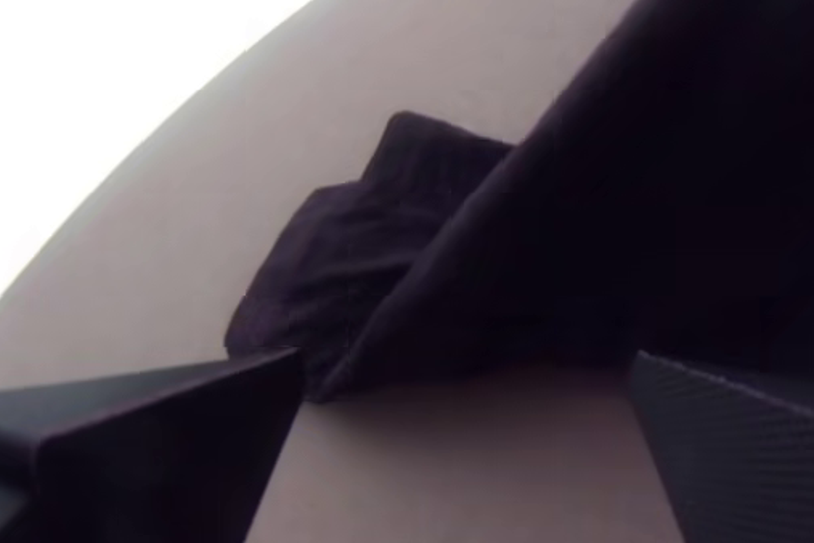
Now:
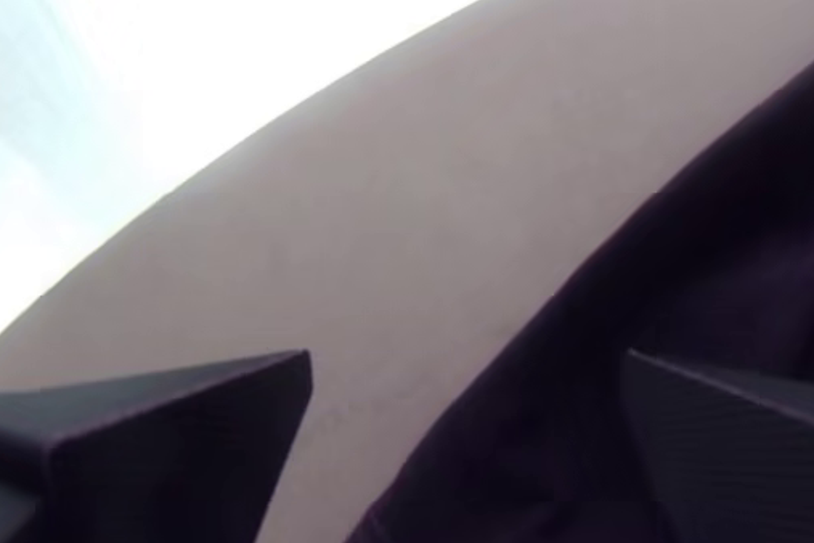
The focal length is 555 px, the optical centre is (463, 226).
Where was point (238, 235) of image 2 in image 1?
[5, 359]
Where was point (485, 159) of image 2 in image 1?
[117, 295]
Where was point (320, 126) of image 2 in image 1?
[39, 276]
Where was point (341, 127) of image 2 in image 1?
[49, 276]
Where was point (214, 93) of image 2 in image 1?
[4, 233]
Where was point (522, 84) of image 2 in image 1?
[144, 228]
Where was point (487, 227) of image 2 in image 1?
[115, 345]
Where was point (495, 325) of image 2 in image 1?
hidden
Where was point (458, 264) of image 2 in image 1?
[101, 372]
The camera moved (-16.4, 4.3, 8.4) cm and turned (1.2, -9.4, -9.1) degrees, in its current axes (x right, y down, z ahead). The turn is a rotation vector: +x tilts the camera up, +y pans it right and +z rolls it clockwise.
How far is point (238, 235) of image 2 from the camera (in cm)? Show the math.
Match in image 1: (5, 359)
Lens distortion: too large to triangulate
Depth by eye ≈ 21.4 cm
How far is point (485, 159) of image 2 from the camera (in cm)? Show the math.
Match in image 1: (117, 295)
Lens distortion: too large to triangulate
Depth by eye ≈ 21.5 cm
